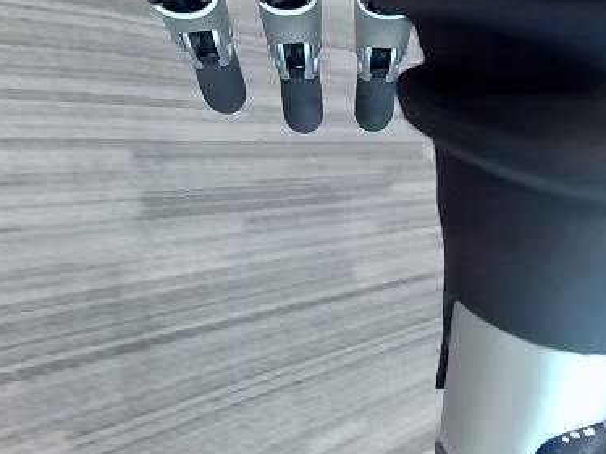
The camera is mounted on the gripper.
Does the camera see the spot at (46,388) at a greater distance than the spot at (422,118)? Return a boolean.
true

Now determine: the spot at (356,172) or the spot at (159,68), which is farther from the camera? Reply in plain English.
Depth comparison of the spot at (356,172) and the spot at (159,68): the farther is the spot at (356,172).

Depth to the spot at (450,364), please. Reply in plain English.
As far as I can tell, the spot at (450,364) is 7.1 cm from the camera.

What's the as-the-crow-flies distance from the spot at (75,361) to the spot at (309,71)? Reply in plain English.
The actual distance between the spot at (75,361) and the spot at (309,71) is close to 43.9 cm.

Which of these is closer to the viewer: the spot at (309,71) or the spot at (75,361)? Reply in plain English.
When the spot at (309,71) and the spot at (75,361) are compared by distance to the camera, the closer is the spot at (309,71).

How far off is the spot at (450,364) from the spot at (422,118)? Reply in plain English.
The distance separating the spot at (422,118) and the spot at (450,364) is roughly 3.6 cm.

